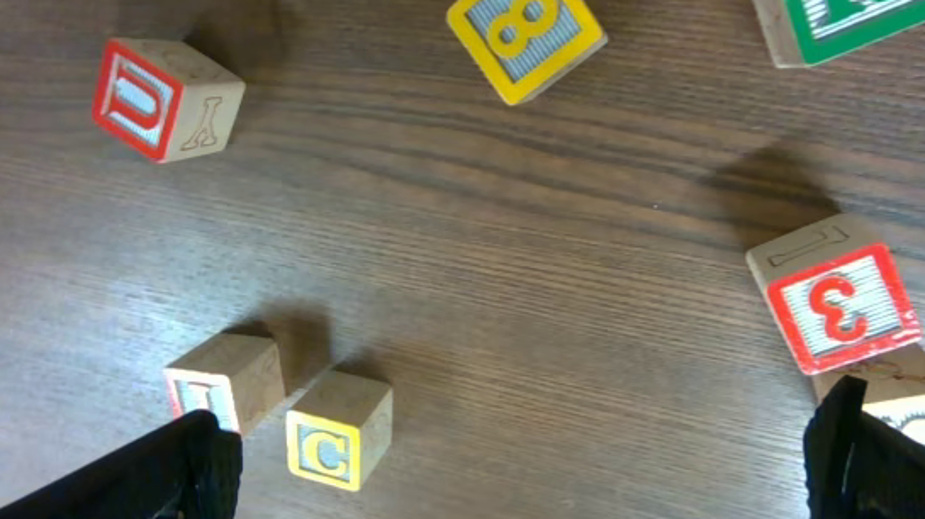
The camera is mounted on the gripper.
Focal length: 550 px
Relative to the cube near x=168, y=95, the gripper is on the right.
To get the block near x=523, y=24 to the position of the cube near x=168, y=95, move it in camera terms 11.0 centimeters to the left, 0.9 centimeters down and 3.3 centimeters forward.
